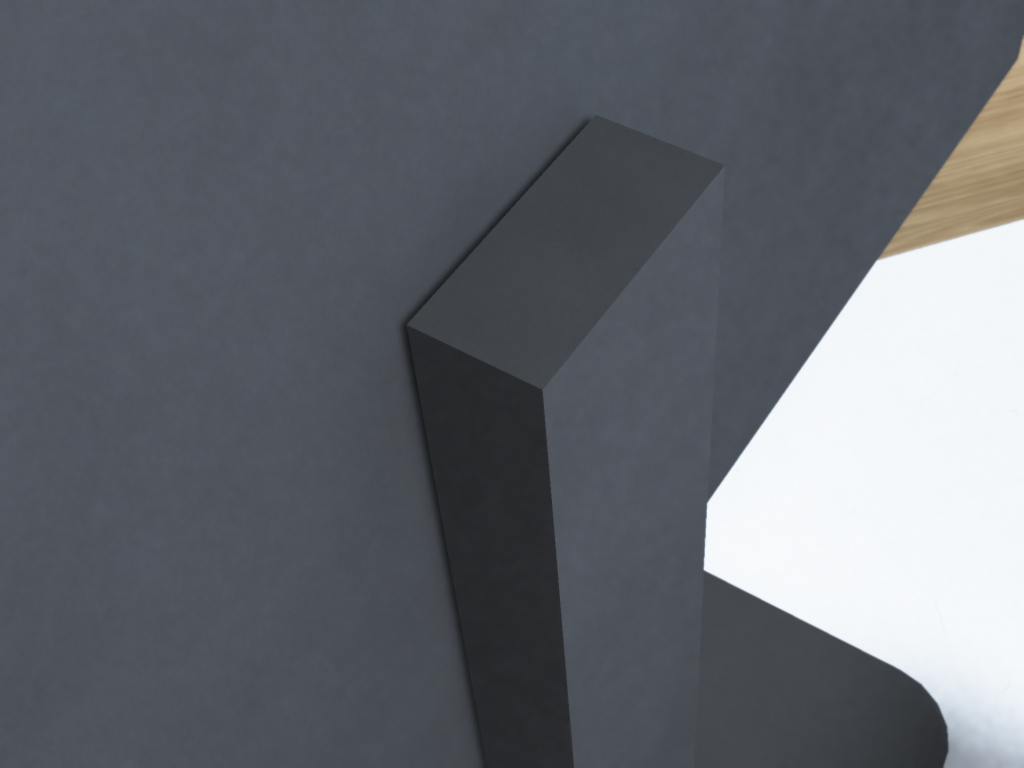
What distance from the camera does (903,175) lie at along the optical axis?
1.557 ft

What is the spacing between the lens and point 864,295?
0.610 meters

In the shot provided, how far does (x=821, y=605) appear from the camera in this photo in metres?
0.526

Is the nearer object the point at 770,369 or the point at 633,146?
the point at 633,146

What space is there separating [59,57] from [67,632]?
0.257ft

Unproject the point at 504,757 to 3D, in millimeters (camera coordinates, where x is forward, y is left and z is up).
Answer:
(352, 2, -83)

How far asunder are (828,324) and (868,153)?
0.060m

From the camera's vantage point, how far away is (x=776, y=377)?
44.5 centimetres

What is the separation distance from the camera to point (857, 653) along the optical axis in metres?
0.502

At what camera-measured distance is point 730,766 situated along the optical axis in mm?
481

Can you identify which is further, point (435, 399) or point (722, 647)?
point (722, 647)

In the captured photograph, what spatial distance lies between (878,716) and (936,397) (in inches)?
5.45

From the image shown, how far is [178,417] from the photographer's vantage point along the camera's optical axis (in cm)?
20.3

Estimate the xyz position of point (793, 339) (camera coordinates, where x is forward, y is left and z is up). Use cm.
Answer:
(44.4, -7.9, 1.3)

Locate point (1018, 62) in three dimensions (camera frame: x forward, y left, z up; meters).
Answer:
(1.741, -0.559, 0.355)

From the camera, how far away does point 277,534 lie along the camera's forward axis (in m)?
0.238

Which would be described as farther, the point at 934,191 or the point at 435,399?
the point at 934,191

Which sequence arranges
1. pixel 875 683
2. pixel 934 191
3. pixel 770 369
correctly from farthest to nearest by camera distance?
pixel 934 191 → pixel 875 683 → pixel 770 369

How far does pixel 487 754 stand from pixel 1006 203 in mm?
1377

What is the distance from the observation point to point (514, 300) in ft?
0.800

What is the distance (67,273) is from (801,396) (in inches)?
17.18

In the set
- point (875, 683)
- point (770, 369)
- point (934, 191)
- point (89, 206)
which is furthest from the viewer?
point (934, 191)

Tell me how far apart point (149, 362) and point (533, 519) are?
8.9cm
